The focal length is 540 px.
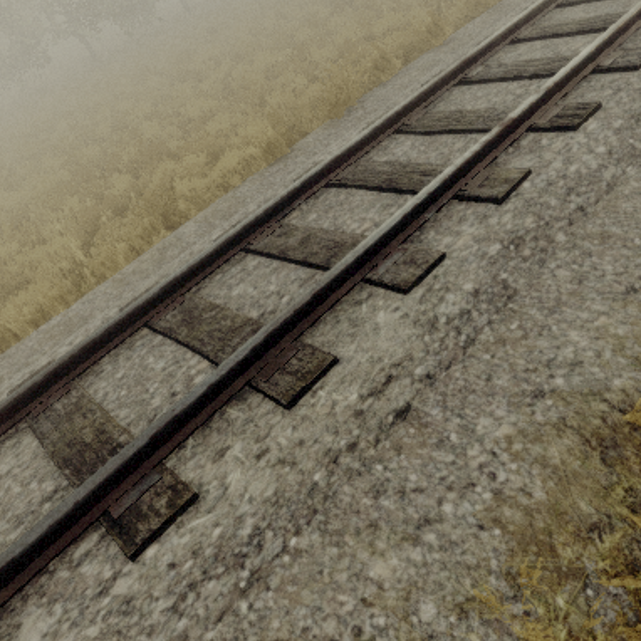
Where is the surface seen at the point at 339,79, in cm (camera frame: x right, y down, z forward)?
(24, -353, 801)

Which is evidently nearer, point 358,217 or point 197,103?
point 358,217

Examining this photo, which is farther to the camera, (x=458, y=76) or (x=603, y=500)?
(x=458, y=76)

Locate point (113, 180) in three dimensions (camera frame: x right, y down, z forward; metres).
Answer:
(-4.02, -2.70, 10.05)

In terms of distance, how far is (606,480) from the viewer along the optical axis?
2.72m

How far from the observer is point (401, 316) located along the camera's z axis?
3.72 m

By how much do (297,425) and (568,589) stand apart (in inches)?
61.0

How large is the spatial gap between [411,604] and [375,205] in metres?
3.57

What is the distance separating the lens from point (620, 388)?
302 centimetres

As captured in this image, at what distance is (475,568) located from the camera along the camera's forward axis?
248 cm

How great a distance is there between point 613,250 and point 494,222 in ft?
2.71

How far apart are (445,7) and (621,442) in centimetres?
1131

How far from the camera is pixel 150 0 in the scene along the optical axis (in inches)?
1183

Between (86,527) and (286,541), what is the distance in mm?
1193

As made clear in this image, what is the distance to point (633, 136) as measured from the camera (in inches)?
188

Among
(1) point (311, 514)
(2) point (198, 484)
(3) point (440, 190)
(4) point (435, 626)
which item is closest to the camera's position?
(4) point (435, 626)

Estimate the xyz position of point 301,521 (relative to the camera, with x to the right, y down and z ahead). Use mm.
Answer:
(-115, 1073, 2854)

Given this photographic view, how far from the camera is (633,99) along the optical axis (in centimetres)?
514

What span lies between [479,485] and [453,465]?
0.17 metres

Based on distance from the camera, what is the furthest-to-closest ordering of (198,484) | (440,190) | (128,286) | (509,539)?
(128,286), (440,190), (198,484), (509,539)

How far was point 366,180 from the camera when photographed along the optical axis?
546 centimetres

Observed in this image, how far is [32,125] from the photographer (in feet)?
63.1

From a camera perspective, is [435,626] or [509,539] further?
[509,539]
